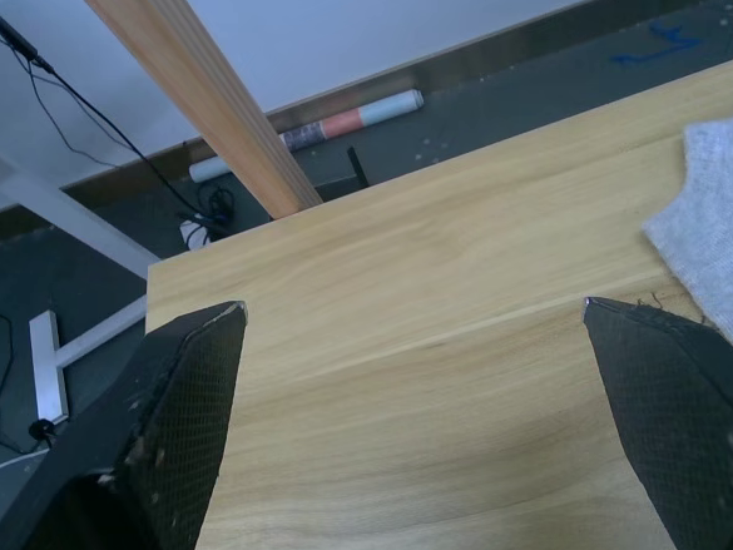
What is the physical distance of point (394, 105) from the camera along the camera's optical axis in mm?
970

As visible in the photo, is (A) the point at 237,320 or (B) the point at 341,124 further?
(B) the point at 341,124

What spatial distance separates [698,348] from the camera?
0.070m

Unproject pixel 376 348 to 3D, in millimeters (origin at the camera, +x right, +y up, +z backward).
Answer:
(4, -31, -209)

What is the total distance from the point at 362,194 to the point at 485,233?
69 millimetres

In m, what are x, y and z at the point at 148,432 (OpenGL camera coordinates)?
(-0.027, -0.020, -0.061)

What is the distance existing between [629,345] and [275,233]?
0.201 metres

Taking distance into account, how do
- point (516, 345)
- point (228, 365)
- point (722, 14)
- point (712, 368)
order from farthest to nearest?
point (722, 14), point (516, 345), point (228, 365), point (712, 368)

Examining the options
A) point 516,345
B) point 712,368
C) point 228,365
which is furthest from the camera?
point 516,345

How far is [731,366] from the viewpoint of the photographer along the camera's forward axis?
0.218 feet

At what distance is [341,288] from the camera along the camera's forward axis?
0.755ft

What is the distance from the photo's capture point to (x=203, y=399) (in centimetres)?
7.6

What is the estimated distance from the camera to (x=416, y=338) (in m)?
0.205

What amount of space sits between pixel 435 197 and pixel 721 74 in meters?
0.145

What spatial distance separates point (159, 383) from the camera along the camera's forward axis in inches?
2.58

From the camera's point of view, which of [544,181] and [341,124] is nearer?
[544,181]

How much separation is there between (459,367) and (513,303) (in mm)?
35

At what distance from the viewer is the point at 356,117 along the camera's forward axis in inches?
38.56

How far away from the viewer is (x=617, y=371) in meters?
0.092

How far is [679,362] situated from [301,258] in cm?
19.4

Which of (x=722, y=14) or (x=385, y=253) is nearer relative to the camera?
(x=385, y=253)

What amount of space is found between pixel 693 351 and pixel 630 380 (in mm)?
17

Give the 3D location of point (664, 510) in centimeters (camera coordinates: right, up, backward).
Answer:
(4.8, -3.8, -7.7)
